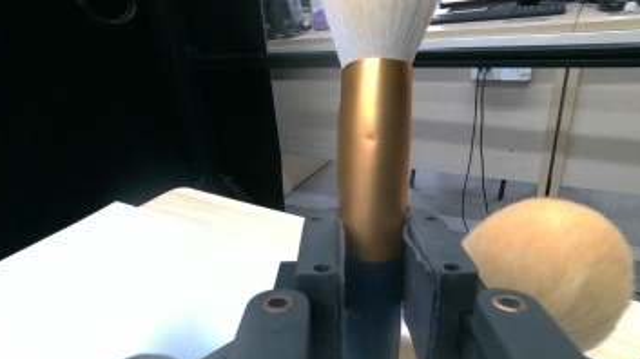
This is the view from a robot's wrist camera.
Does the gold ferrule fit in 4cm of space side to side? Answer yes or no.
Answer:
yes
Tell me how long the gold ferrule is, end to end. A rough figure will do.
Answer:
around 5cm
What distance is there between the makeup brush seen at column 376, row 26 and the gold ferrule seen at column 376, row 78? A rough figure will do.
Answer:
around 1cm
